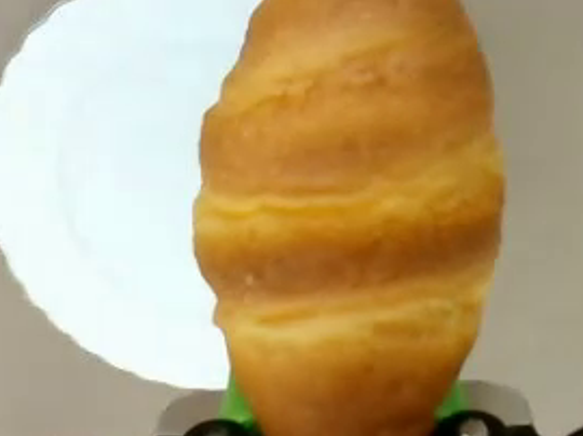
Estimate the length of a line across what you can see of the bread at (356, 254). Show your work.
Real size ≈ 4.8 cm
Edge pixels: (194, 240), (493, 267)
Size in pixels = sqrt((493 - 194)^2 + (267 - 240)^2) = 300 px
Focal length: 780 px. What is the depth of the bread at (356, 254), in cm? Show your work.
Depth = focal length * real size / size in pixels = 780 * 4.8 / 300 = 12.5 cm
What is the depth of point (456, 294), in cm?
11.8
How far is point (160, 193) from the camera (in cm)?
37.6
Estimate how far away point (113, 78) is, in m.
0.356
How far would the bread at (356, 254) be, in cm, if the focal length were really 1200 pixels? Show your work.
Depth = focal length * real size / size in pixels = 1200 * 4.8 / 300 = 19.2 cm
